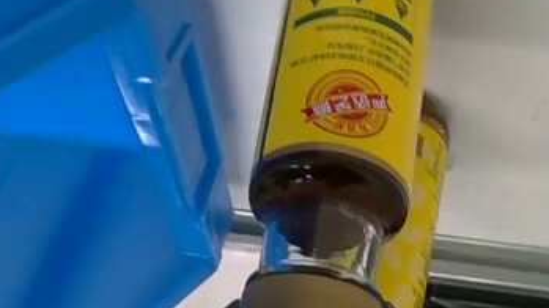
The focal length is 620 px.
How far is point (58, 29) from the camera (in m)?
0.146
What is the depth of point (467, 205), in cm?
29.6
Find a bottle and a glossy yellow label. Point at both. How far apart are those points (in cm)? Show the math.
Bottle: at (340, 124), depth ≈ 14.3 cm
Glossy yellow label: at (350, 65), depth ≈ 15.0 cm
Offset in the image plane ≈ 1.6 cm
Depth offset = 15.0 − 14.3 = 0.7 cm
Straight-line distance = √(offset in the image plane² + depth offset²) = √(1.6² + 0.7²) = 1.7 cm
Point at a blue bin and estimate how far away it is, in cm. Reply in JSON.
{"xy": [32, 198], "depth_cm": 28.5}
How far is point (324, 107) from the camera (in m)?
0.145
